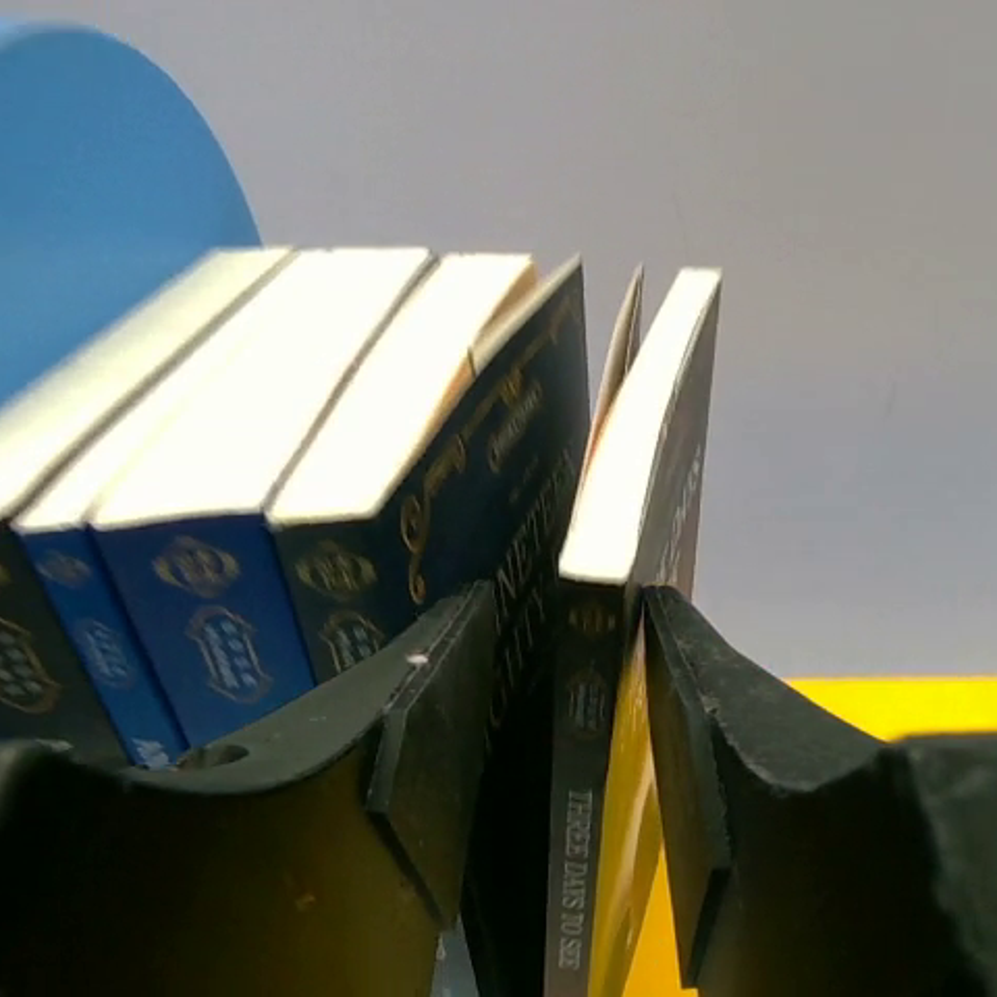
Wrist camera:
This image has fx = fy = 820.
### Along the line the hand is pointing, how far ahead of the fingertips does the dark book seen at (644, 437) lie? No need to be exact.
20 millimeters more.

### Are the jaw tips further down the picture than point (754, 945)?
No.

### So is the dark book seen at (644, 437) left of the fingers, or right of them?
Right, judging by the image.

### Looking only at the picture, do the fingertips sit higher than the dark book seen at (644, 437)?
No.

